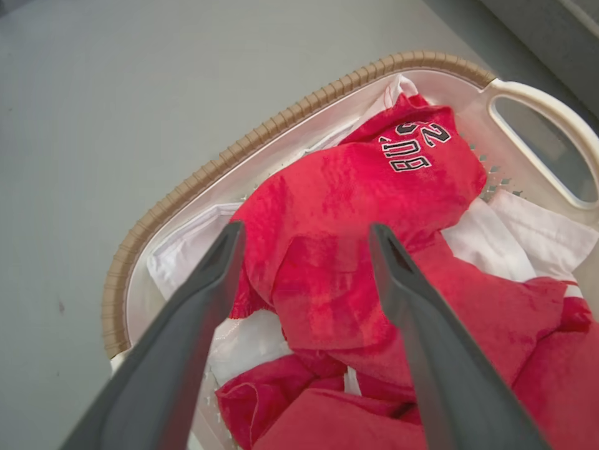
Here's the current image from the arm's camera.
Operator: I'd like the distance from the camera to the spot at pixel (382,79).
A: 45.6 cm
B: 20.7 cm
Robot: B: 20.7 cm
Operator: Guess how far the spot at pixel (330,262) is from the lens.
A: 7.3 cm
B: 31.0 cm
C: 19.1 cm
D: 11.8 cm
Robot: C: 19.1 cm
Operator: Check: the spot at pixel (69,326) nearer than 45 cm to camera?
A: No
B: Yes
Robot: B: Yes
Operator: Quick one: depth of the spot at pixel (151,94)?
A: 35.8 cm
B: 18.5 cm
C: 134.8 cm
D: 69.5 cm
Robot: A: 35.8 cm
